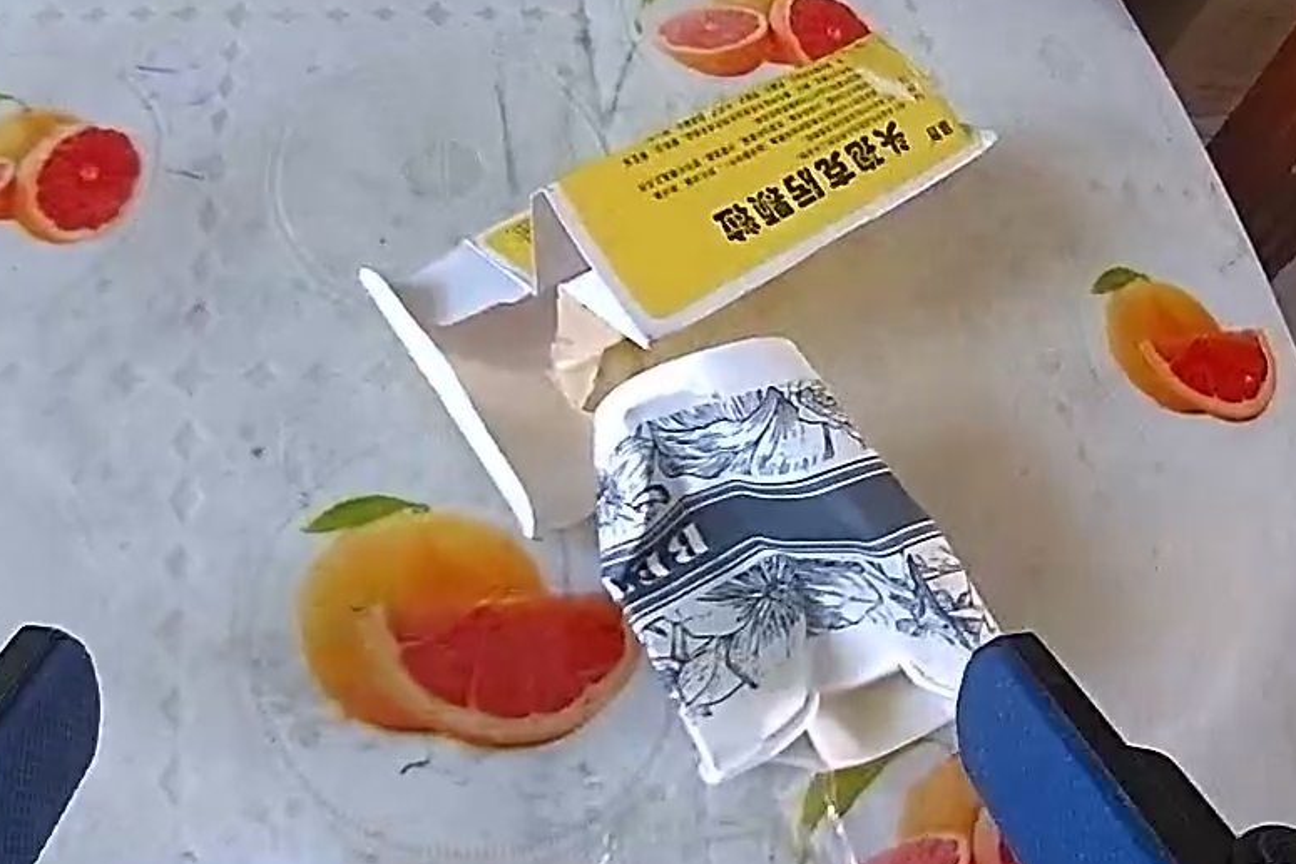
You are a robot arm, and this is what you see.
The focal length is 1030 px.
object width the blue-and-white wrapper at (x=795, y=599) ... 58 mm
the fruit-print cloth distance from viewpoint ... 225 mm
